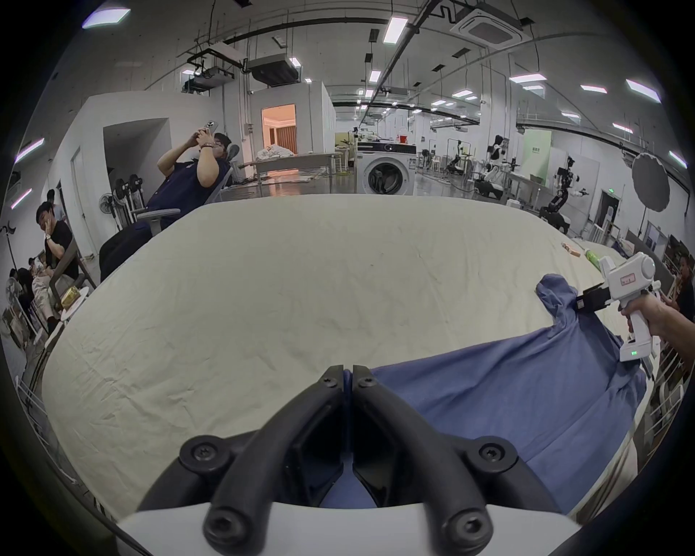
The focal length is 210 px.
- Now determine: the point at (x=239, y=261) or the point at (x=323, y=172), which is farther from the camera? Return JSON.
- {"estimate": "point at (x=323, y=172)"}
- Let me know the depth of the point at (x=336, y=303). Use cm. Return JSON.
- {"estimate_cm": 31.9}
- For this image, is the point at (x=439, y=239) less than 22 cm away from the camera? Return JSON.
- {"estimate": false}
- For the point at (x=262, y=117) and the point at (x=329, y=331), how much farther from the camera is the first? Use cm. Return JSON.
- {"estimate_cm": 458.9}
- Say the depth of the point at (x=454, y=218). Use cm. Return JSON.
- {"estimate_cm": 65.7}
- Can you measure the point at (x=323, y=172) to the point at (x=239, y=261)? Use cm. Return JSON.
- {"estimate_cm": 596.2}
